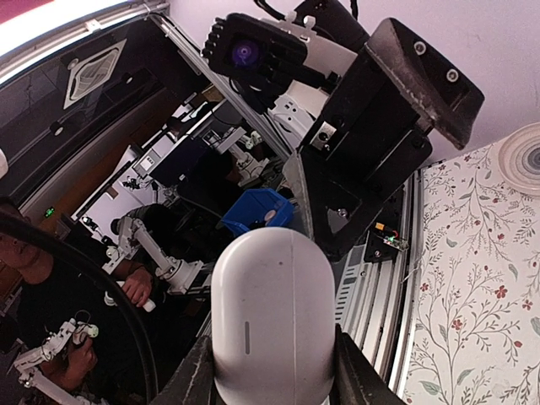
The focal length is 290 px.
* **closest to lens, the surface at x=326, y=382 or the surface at x=251, y=27:** surface at x=326, y=382
* **nearest pick (the surface at x=180, y=18, the surface at x=300, y=305):** surface at x=300, y=305
* **depth at the surface at x=310, y=210 (cm):** 13.2
* **the surface at x=333, y=97 distance from lens (cm):** 15.0
* **straight-line distance the surface at x=326, y=382 to the surface at x=300, y=305 (cm):** 2.8
